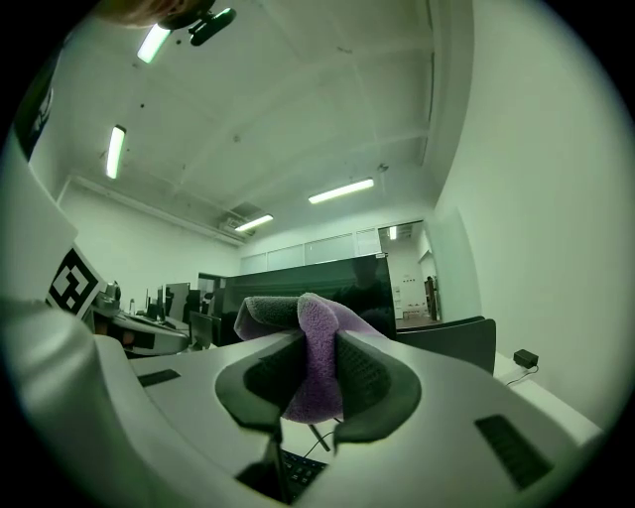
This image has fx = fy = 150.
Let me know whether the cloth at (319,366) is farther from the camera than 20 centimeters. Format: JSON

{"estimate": false}

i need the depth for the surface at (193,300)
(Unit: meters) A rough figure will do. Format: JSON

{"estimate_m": 1.57}

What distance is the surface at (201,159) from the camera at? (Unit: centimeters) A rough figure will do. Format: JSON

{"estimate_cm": 222}

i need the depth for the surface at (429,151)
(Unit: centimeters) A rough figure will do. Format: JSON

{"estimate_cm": 237}

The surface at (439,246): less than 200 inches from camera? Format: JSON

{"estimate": true}

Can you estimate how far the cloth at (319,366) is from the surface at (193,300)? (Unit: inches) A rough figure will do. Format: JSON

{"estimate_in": 90}

